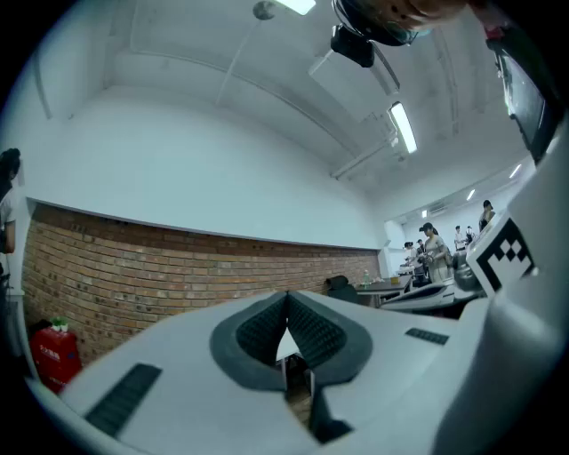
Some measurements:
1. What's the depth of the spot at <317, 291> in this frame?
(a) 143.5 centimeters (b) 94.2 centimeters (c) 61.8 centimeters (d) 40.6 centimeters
(a)
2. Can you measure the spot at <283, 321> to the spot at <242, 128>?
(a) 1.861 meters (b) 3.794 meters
(a)
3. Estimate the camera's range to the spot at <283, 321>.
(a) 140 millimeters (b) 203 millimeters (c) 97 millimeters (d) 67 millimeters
(c)
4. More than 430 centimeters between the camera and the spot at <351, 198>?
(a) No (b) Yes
(a)
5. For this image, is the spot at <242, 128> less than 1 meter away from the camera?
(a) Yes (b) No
(b)
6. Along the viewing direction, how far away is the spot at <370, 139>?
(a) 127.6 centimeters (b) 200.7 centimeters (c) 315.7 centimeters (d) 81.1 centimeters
(b)
